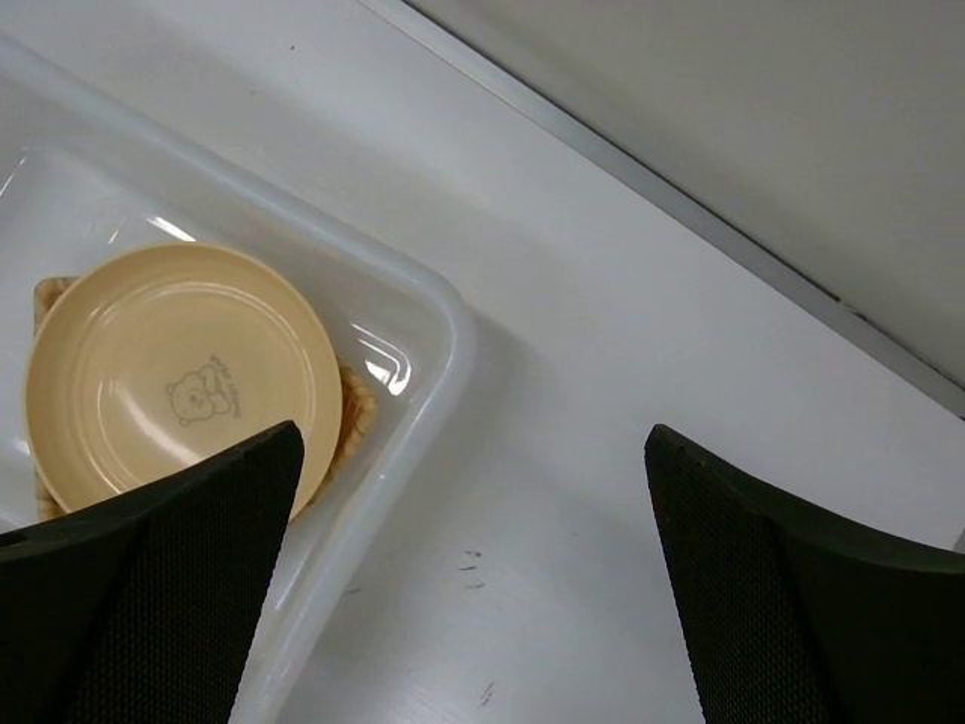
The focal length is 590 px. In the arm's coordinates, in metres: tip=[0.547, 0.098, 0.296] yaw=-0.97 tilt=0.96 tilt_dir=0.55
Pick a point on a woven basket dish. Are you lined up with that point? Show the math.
Woven basket dish: at (356, 395)
Going straight down, the gripper lands at: (463, 418)
Offset right in the picture ≈ -0.068 m
Offset up in the picture ≈ 0.015 m
Picture right, in the arm's axes = (cos(yaw), sin(yaw)) = (cos(-0.97), sin(-0.97)) = (0.565, -0.825)
Picture up, in the arm's axes = (-sin(yaw), cos(yaw)) = (0.825, 0.565)
Move = offset right × picture right + offset up × picture up = -0.068 × (0.565, -0.825) + 0.015 × (0.825, 0.565) = (-0.026, 0.065) m
Target = tip + move = (0.547, 0.098) + (-0.026, 0.065) = (0.521, 0.163) m
Distance to move = √((-0.026)² + 0.065²) = 0.070 m
Lined up (within 0.02 m)? 0.070 ≥ 0.02, so no
